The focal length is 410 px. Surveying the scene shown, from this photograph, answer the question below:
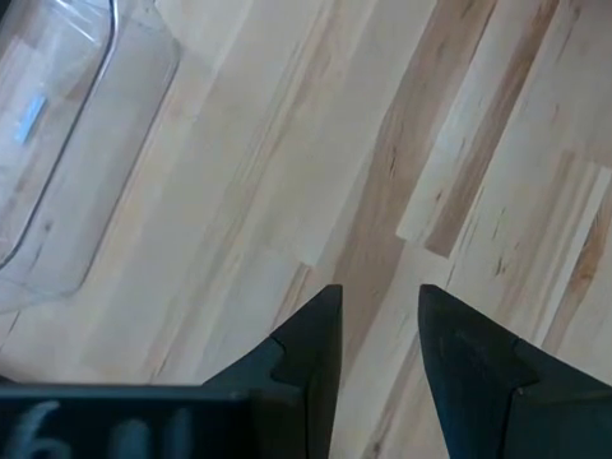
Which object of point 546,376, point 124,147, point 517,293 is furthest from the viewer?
point 124,147

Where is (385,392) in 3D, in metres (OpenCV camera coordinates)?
(0.059, 0.120, 0.298)

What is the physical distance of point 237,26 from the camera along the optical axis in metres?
0.34

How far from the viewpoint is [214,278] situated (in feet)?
1.05

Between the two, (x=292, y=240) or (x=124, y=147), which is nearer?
(x=292, y=240)

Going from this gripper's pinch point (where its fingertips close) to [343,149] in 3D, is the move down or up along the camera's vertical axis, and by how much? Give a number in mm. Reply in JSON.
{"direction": "up", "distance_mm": 81}

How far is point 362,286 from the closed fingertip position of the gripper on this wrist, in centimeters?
20.2

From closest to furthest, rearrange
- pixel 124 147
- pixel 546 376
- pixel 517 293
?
pixel 546 376
pixel 517 293
pixel 124 147

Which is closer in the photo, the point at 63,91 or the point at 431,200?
the point at 431,200

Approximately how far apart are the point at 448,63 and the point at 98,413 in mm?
338

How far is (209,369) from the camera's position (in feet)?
1.04

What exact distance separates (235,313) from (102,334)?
4.06 inches

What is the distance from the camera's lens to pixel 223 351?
316 millimetres

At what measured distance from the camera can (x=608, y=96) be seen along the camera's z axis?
0.30 m

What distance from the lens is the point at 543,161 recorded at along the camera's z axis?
11.72 inches

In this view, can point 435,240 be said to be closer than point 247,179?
Yes

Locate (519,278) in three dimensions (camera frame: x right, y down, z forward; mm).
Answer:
(159, 37, 292)

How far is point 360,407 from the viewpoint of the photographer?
11.78 inches

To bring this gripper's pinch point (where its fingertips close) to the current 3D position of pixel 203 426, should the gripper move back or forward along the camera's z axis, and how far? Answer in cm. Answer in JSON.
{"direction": "back", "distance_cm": 7.0}

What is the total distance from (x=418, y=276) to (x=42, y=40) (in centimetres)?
35.6

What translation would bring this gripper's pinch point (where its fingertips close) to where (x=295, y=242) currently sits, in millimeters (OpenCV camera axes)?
(-29, -10, 208)

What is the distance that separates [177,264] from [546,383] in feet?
0.99

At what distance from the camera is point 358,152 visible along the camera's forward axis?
31.6cm

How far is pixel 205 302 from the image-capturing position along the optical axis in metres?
0.32

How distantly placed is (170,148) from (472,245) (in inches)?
9.64

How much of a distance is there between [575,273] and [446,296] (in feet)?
0.83

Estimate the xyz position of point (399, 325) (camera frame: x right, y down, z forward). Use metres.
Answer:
(0.070, 0.072, 0.301)
